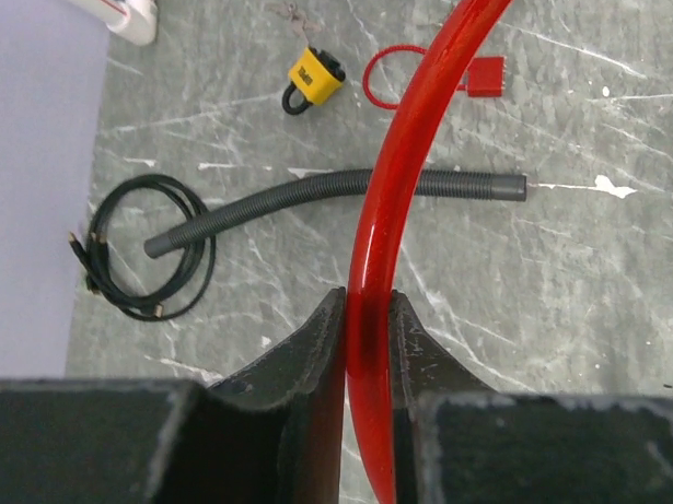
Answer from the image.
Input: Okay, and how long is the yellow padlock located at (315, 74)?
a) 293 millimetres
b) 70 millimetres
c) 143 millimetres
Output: b
